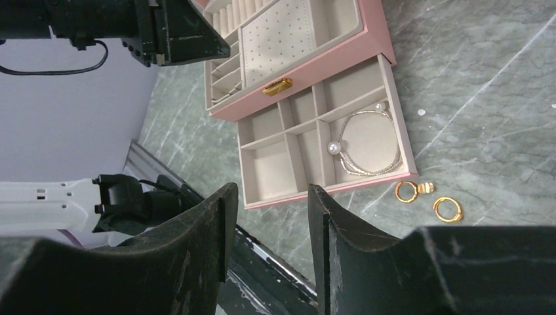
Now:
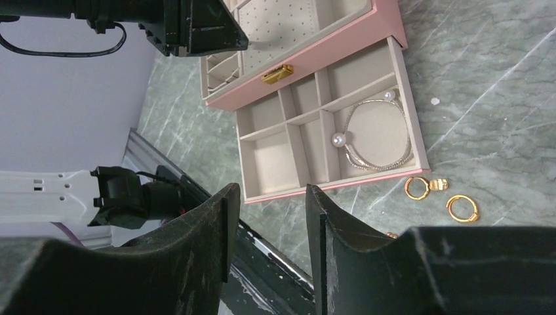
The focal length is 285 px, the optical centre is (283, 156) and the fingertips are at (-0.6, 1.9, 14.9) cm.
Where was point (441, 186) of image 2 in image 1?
[428, 190]
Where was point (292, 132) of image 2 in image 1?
[291, 141]
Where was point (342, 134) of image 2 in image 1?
[337, 142]
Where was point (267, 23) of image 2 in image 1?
[269, 40]
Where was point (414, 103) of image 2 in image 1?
[402, 113]
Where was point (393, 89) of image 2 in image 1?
[383, 101]
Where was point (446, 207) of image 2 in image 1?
[432, 209]
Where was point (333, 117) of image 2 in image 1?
[329, 127]
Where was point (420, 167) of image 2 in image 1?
[408, 171]
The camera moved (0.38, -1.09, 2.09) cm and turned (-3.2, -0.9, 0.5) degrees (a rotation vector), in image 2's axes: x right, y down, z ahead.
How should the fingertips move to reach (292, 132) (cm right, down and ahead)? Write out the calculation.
Same point in image 1: (291, 141)
Lens distortion: small
Without the rotation = (291, 141) rotated by (3.2, 0.9, -0.5) degrees = (295, 125)
Parallax in y = 125 − 132 = -7 px, too small to triangulate
Estimated depth ≈ 33.2 cm
Right of the camera = (x − centre x) × depth ÷ focal length = (292 − 283) × 33.2 ÷ 285 = 1.0 cm
Down from the camera = (y − centre y) × depth ÷ focal length = (132 − 156) × 33.2 ÷ 285 = -2.8 cm
From the fingertips = (right, down, depth) − fingertips = (1.0, -2.8, 33.2) − (-0.6, 1.9, 14.9) = (1.6, -4.7, 18.3) cm
Would the fingertips close on that exact spot? no
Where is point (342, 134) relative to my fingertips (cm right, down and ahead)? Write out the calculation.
Same point in image 1: (337, 142)
Lens distortion: small
Without the rotation = (337, 142) rotated by (3.2, 0.9, -0.5) degrees = (342, 125)
Parallax in y = 125 − 134 = -9 px, too small to triangulate
Estimated depth ≈ 29.9 cm
Right of the camera = (x − centre x) × depth ÷ focal length = (342 − 283) × 29.9 ÷ 285 = 6.2 cm
Down from the camera = (y − centre y) × depth ÷ focal length = (134 − 156) × 29.9 ÷ 285 = -2.3 cm
From the fingertips = (right, down, depth) − fingertips = (6.2, -2.3, 29.9) − (-0.6, 1.9, 14.9) = (6.8, -4.2, 15.0) cm
Would the fingertips close on that exact spot? no
